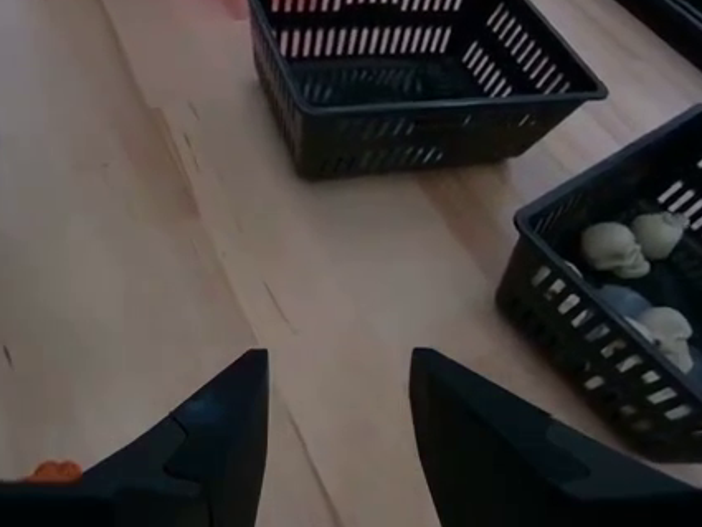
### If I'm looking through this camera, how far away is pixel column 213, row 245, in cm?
I'd say 22.6 cm.

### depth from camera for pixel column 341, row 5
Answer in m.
Pixel column 341, row 5 sits about 0.291 m away.

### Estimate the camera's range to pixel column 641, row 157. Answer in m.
Somewhere near 0.256 m.

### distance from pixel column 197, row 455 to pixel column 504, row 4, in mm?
Estimated: 316 mm.

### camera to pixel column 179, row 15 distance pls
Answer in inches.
About 12.2 in from the camera.

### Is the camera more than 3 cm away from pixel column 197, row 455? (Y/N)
Y.

